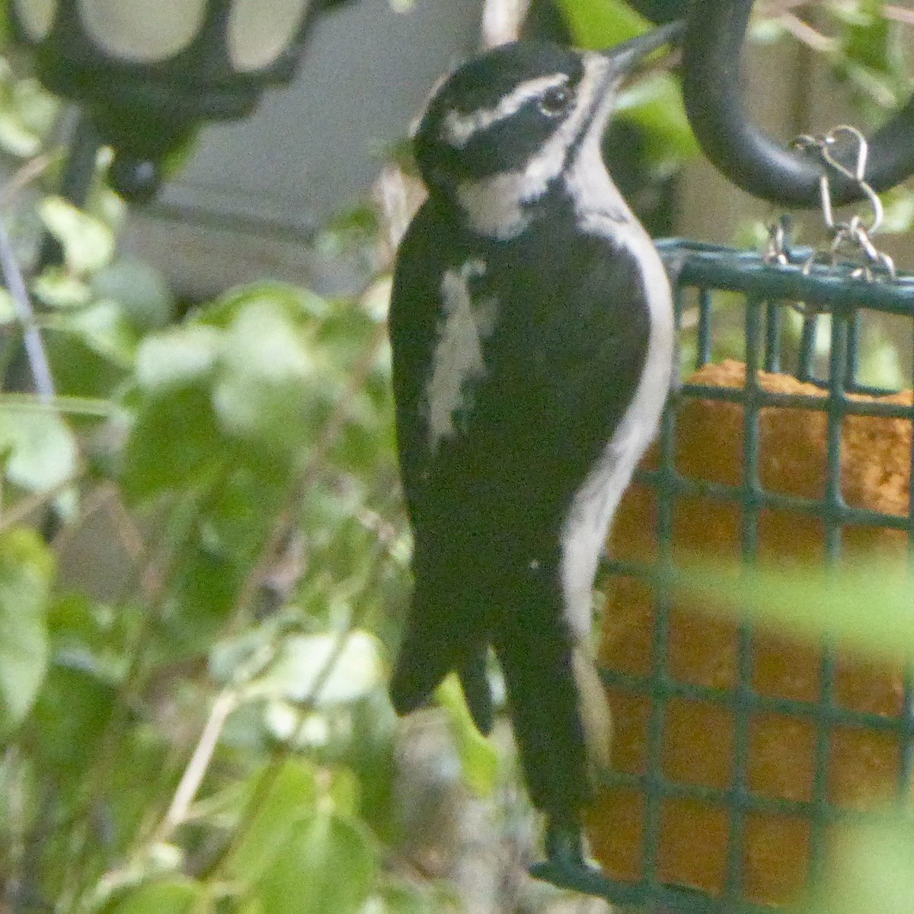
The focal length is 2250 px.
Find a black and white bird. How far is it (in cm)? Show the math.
Pixel: (525, 391)
Endpoints: (531, 46), (550, 851)
Span in the image = sqrt((550 - 531)^2 + (851 - 46)^2) = 805 px
Physical span: about 17.8 cm
Distance = focal length * physical span / span in the image = 2250 * 17.8 / 805 = 49.8 cm
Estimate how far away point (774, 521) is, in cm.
54.1
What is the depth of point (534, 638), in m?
0.51
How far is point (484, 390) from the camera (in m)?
0.49
